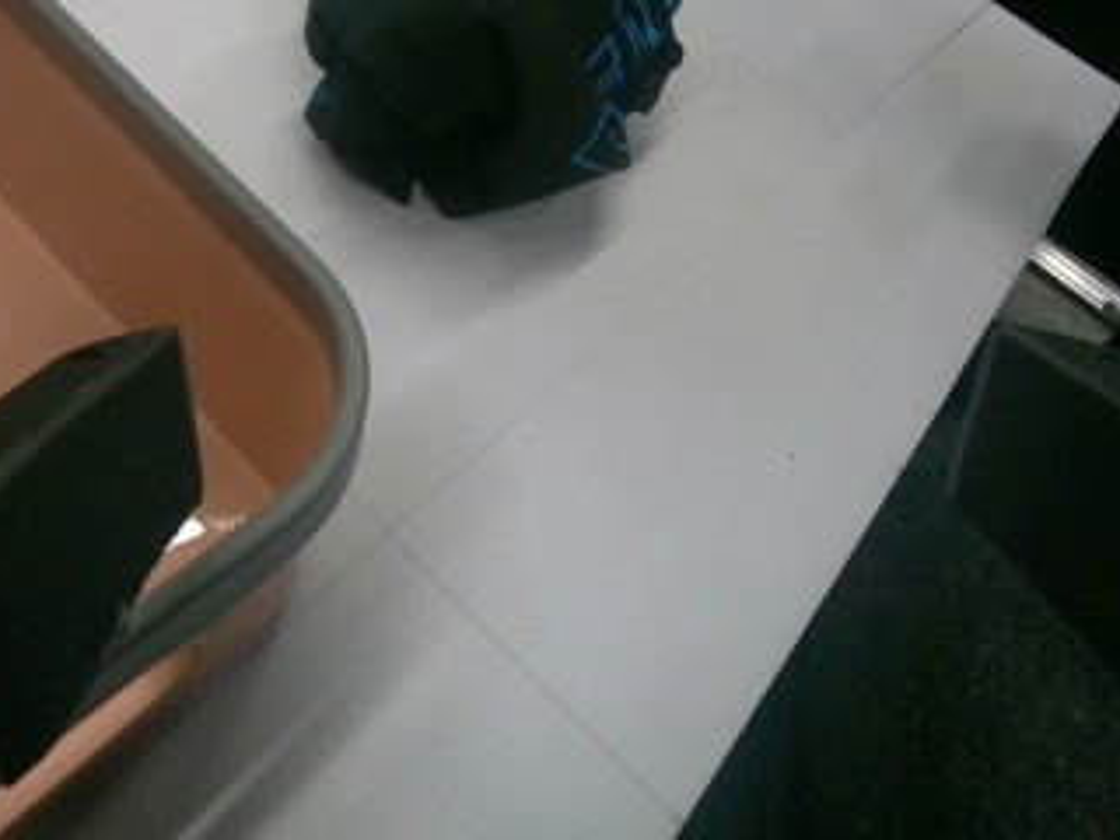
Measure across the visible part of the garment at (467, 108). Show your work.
Actual size ~ 13.4 cm
Edge pixels: (306, 108), (652, 108)
Size in pixels = 652 - 306 = 346 px
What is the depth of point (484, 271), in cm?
26.7
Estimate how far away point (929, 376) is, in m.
0.306
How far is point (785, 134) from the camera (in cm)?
36.3
